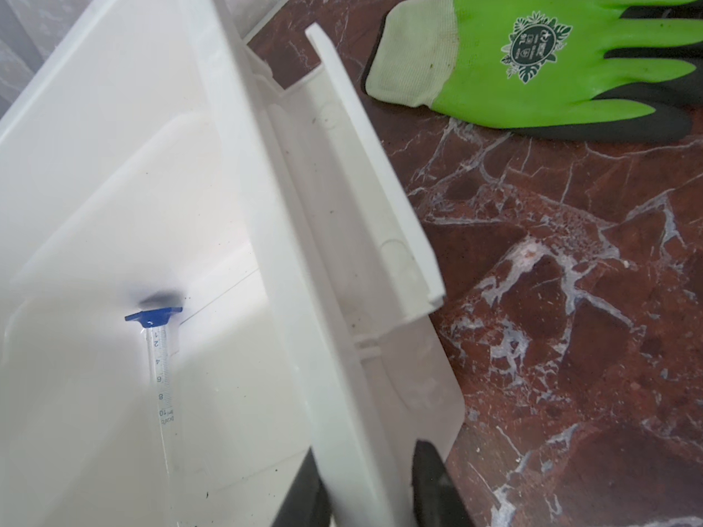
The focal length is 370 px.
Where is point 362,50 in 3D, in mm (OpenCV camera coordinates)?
(10, -177, 322)

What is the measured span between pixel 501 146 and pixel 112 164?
0.250 m

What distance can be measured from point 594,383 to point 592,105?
0.158 meters

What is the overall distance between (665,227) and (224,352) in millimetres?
322

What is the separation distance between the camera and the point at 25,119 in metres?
0.187

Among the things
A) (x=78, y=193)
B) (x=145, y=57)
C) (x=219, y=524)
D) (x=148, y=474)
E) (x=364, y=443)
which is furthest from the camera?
(x=148, y=474)

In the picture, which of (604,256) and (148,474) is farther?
(148,474)

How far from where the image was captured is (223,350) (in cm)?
32.0

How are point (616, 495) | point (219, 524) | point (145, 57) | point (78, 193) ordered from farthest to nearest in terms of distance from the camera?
point (219, 524) → point (78, 193) → point (616, 495) → point (145, 57)

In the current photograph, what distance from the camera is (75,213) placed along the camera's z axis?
9.69 inches

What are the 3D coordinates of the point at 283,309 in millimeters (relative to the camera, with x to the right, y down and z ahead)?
(-15, 9, 86)

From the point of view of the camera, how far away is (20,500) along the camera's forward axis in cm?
26.9

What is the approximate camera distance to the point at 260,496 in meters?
0.274

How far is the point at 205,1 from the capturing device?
0.114 m

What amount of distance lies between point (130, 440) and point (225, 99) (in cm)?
33.1

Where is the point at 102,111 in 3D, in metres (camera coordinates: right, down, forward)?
(-0.126, -0.073, 0.193)

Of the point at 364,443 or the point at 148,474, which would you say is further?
the point at 148,474

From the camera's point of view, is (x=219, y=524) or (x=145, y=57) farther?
(x=219, y=524)

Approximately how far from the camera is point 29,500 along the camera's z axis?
0.890ft

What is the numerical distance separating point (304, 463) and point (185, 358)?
290mm

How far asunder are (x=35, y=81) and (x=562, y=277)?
303mm

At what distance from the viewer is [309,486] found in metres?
0.079

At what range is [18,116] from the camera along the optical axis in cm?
18.6
